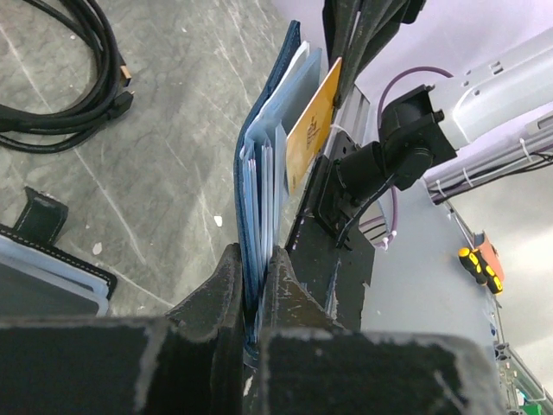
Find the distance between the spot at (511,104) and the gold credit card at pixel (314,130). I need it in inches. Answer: 10.4 in
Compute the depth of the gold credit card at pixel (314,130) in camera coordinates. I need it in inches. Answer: 8.2 in
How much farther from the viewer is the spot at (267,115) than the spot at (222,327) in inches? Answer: 3.4 in
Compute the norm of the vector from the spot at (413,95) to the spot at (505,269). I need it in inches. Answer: 37.6 in
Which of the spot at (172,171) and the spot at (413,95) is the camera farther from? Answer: the spot at (413,95)
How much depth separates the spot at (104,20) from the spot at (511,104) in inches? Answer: 2.7 in
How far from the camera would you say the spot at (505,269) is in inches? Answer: 44.6 in
